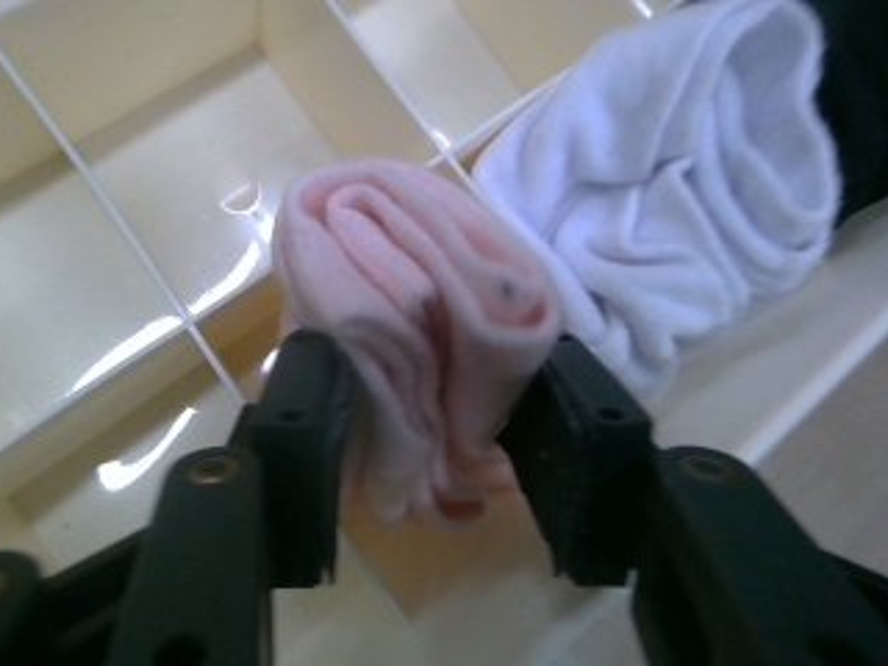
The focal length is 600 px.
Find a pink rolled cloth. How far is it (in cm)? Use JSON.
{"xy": [425, 320], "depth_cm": 8.2}
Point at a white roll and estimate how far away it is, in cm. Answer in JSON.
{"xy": [684, 178], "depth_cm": 11.1}
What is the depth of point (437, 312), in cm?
8.1
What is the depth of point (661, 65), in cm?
10.5
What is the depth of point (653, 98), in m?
0.107
